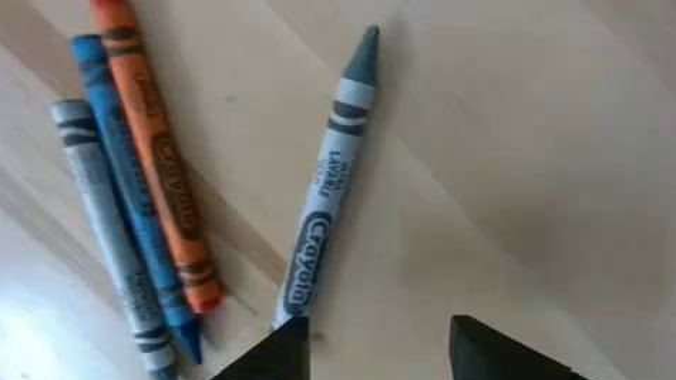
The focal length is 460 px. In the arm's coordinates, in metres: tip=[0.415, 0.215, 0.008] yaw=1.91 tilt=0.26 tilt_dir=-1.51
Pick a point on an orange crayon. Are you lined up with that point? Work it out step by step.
Orange crayon: at (158, 151)
Spot straight below the gripper: (395, 315)
Offset right in the picture: about -0.061 m
Offset up in the picture: about 0.043 m
Picture right, in the arm's axes = (cos(yaw), sin(yaw)) = (cos(1.91), sin(1.91)) = (-0.333, 0.943)
Picture up, in the arm's axes = (-sin(yaw), cos(yaw)) = (-0.943, -0.333)
Move = offset right * picture right + offset up * picture up = -0.061 * (-0.333, 0.943) + 0.043 * (-0.943, -0.333) = (-0.020, -0.072) m
Target = tip + move = (0.415, 0.215) + (-0.020, -0.072) = (0.395, 0.143) m
Distance to move = sqrt((-0.020)^2 + (-0.072)^2) = 0.075 m
Lined up (within 0.02 m)? 0.075 >= 0.02, so no
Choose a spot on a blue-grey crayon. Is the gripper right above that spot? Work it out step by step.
Blue-grey crayon: at (76, 123)
Spot straight below the gripper: (395, 315)
Offset right in the picture: about -0.084 m
Offset up in the picture: about 0.050 m
Picture right, in the arm's axes = (cos(yaw), sin(yaw)) = (cos(1.91), sin(1.91)) = (-0.333, 0.943)
Picture up, in the arm's axes = (-sin(yaw), cos(yaw)) = (-0.943, -0.333)
Move = offset right * picture right + offset up * picture up = -0.084 * (-0.333, 0.943) + 0.050 * (-0.943, -0.333) = (-0.019, -0.096) m
Target = tip + move = (0.415, 0.215) + (-0.019, -0.096) = (0.396, 0.119) m
Distance to move = sqrt((-0.019)^2 + (-0.096)^2) = 0.098 m
Lined up (within 0.02 m)? 0.098 >= 0.02, so no
